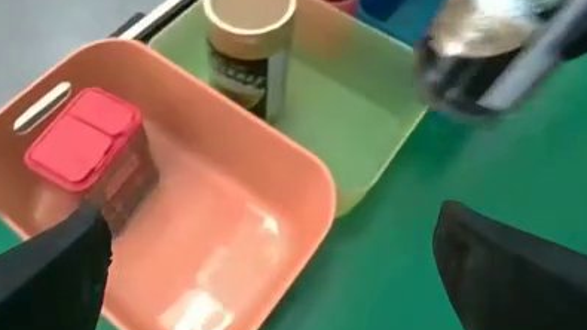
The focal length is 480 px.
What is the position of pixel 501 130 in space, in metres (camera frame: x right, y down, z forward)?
(0.165, -0.029, 0.411)

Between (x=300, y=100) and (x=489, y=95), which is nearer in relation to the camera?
(x=489, y=95)

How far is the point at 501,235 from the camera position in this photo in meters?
0.092

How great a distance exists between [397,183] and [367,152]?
3.2 cm

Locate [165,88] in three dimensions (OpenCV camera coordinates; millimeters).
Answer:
(-91, -54, 329)

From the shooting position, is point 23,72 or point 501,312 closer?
point 501,312

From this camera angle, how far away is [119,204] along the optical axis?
31.0cm

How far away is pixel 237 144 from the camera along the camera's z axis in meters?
0.322

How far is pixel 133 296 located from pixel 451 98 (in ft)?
0.744

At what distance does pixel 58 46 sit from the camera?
1.444 meters

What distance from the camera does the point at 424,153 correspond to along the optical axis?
394 mm

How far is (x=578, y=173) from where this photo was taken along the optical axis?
0.399 m

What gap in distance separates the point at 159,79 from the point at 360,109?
16.5 cm

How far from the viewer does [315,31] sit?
0.388 metres

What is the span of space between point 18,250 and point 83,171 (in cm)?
19.9

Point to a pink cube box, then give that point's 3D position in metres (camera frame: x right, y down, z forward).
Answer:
(88, 149), at (-0.120, -0.009, 0.267)

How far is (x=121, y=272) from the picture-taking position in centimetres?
31.7

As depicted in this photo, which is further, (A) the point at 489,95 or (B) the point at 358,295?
(B) the point at 358,295
